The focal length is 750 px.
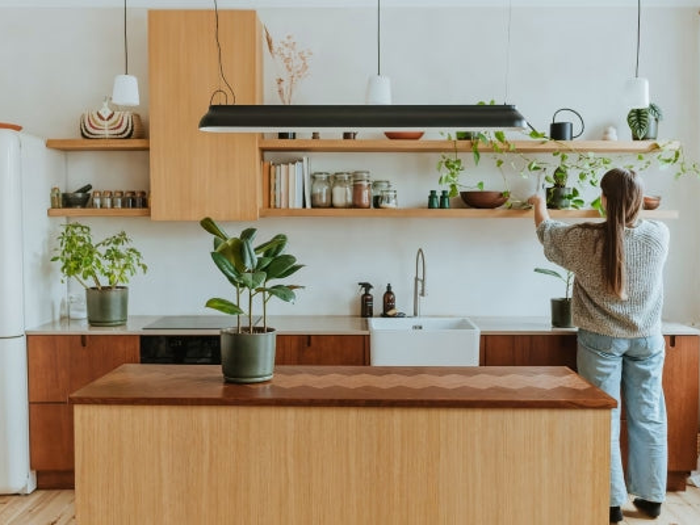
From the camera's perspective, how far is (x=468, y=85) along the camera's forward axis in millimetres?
4512

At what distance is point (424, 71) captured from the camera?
4.51 metres

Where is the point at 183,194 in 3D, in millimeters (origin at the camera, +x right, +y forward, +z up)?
(-933, 4187, 378)

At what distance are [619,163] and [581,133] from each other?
11.4 inches

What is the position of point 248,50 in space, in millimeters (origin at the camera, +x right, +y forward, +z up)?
(-557, 4121, 1167)

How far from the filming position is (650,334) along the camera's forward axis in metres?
3.43

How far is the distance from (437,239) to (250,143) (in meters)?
1.28

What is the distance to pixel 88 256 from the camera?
13.7ft

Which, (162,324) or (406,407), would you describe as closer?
(406,407)

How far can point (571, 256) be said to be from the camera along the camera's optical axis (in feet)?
11.3

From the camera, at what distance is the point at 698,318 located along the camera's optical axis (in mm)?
4537

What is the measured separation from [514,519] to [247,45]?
2.85 m

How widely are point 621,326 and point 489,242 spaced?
1287 mm

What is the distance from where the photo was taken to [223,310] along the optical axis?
2.53m

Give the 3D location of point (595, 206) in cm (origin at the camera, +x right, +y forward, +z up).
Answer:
(139, 425, 32)

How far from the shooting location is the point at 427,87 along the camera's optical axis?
451 centimetres

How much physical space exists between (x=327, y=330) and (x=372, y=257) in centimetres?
74

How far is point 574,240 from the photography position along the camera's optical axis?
3425 millimetres

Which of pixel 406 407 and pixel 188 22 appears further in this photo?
pixel 188 22

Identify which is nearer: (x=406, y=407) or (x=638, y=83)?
(x=406, y=407)

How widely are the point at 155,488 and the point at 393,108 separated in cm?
158
